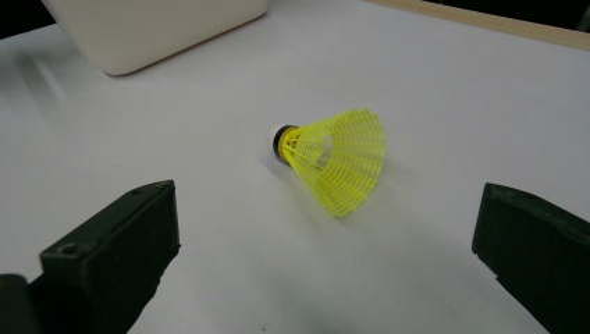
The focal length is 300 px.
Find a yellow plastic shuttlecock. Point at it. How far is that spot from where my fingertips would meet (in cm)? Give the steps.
Where the fingertips would meet: at (318, 184), depth ~ 11.2 cm
Yellow plastic shuttlecock: at (333, 149), depth ~ 22.1 cm
Ahead = object depth - fingertip depth = 22.1 - 11.2 = 10.9 cm
Right of the fingertips ~ 1.9 cm
Down from the fingertips ~ -1.9 cm
Total distance = sqrt(ahead**2 + right**2 + down**2) = sqrt(10.9**2 + 1.9**2 + (-1.9)**2) = 11.2 cm
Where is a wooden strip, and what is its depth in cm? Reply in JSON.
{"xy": [572, 38], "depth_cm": 29.4}
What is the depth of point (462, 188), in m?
0.188
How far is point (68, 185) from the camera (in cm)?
23.5
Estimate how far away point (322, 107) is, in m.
0.264
